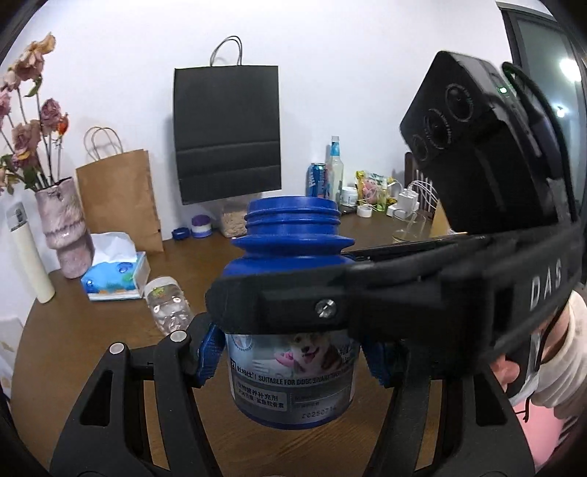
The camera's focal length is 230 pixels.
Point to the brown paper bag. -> 117,199
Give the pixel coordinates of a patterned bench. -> Not found
